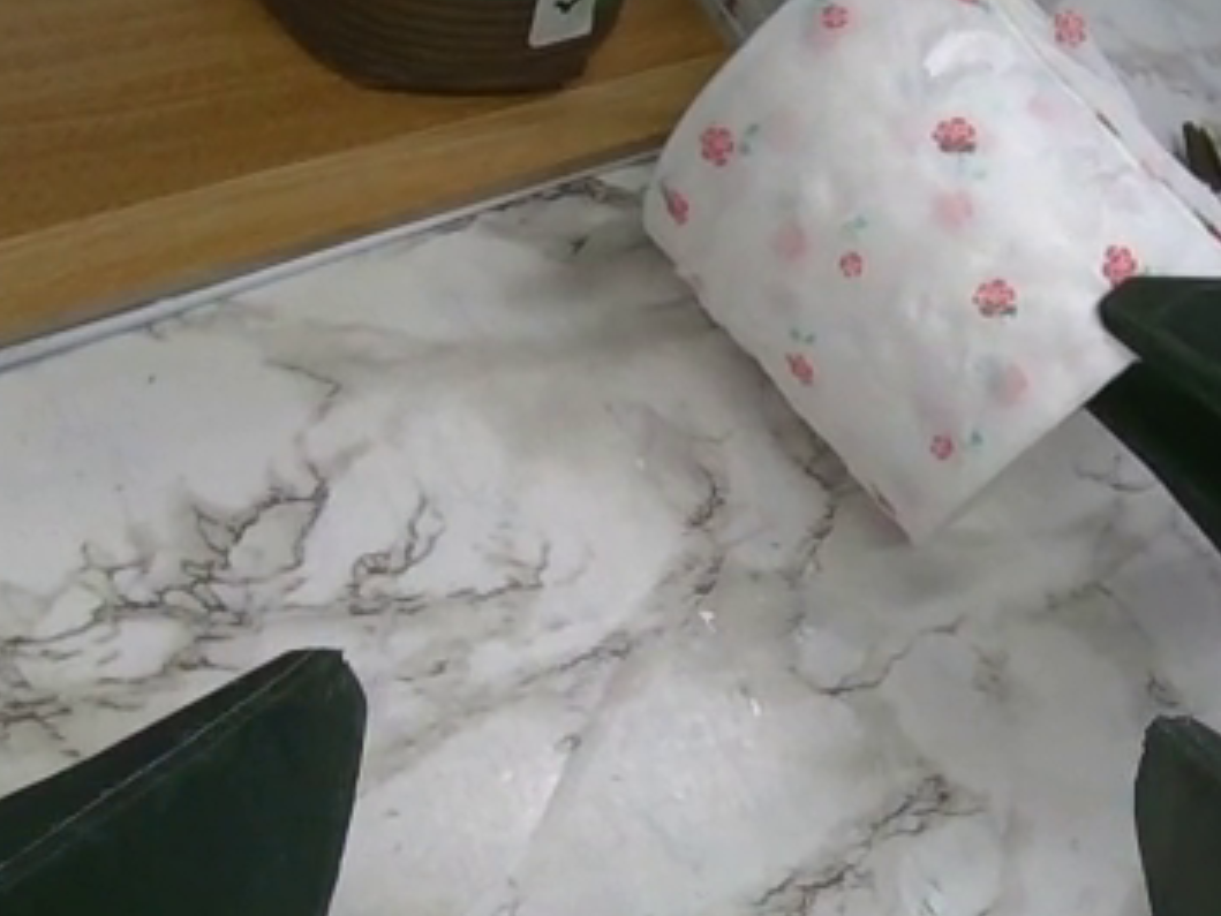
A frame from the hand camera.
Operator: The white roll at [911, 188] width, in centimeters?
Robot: 11.1 centimeters
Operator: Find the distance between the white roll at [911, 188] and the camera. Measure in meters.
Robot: 0.308 meters
